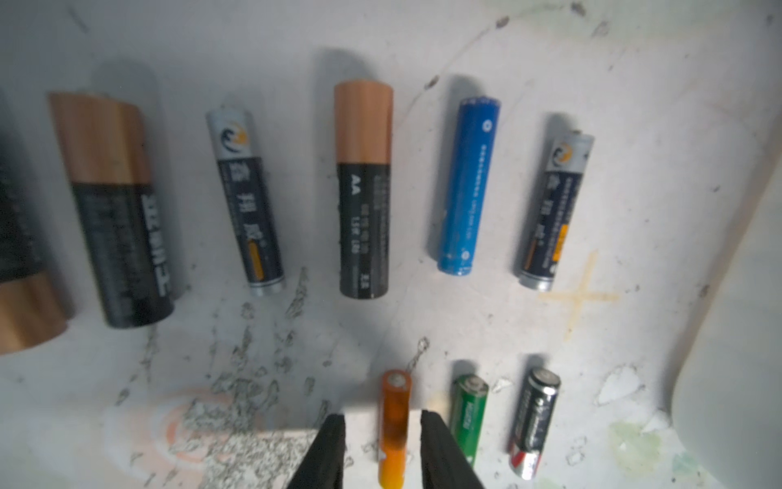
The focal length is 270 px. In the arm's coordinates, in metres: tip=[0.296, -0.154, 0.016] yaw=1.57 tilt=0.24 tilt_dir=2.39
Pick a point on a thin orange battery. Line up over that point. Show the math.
Thin orange battery: at (395, 431)
Going straight down, the gripper lands at: (384, 410)
Gap right in the picture ≈ 0.003 m
Gap up in the picture ≈ -0.004 m
Picture right, in the arm's axes = (cos(yaw), sin(yaw)) = (cos(1.57), sin(1.57)) = (0.001, 1.000)
Picture up, in the arm's axes = (-sin(yaw), cos(yaw)) = (-1.000, 0.001)
Move = gap right · picture right + gap up · picture up = 0.003 · (0.001, 1.000) + (-0.004) · (-1.000, 0.001) = (0.004, 0.003) m
Goal = tip + move = (0.296, -0.154) + (0.004, 0.003) = (0.300, -0.151) m
Length of the move = √(0.004² + 0.003²) = 0.005 m
Lined up already (within 0.02 m)? 0.005 < 0.02, so yes
